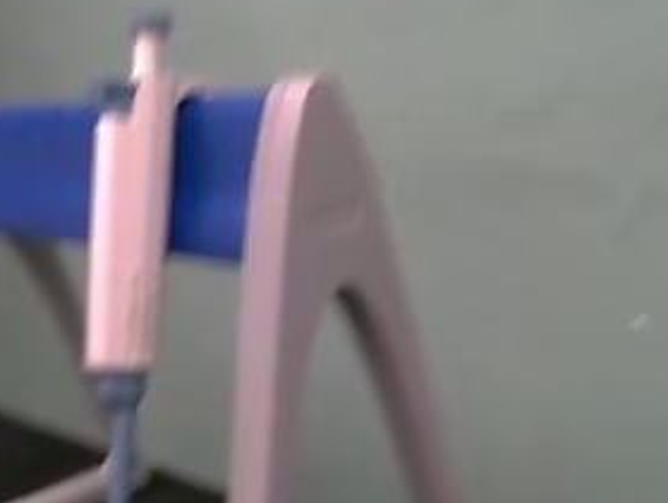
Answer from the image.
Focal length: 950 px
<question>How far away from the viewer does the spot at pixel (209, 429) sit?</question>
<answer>103.6 cm</answer>
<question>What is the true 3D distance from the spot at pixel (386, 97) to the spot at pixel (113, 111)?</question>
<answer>44.7 cm</answer>
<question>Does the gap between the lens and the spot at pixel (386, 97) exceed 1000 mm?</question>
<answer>No</answer>
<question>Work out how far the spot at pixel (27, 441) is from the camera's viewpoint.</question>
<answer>73.6 cm</answer>
